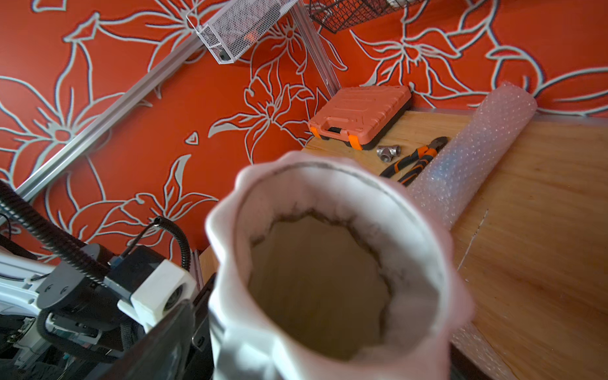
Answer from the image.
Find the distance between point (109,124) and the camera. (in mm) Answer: 502 mm.
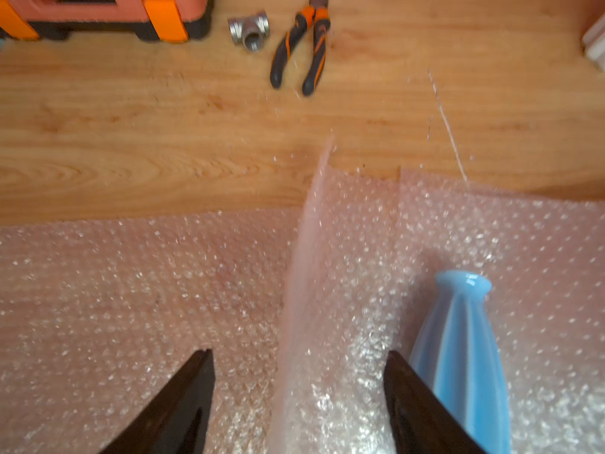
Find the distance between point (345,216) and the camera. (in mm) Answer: 242 mm.
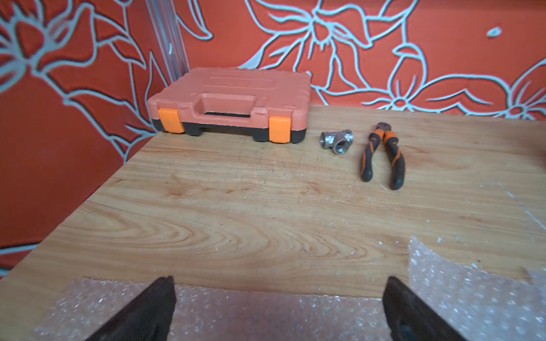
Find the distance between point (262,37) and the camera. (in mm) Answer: 420 mm.
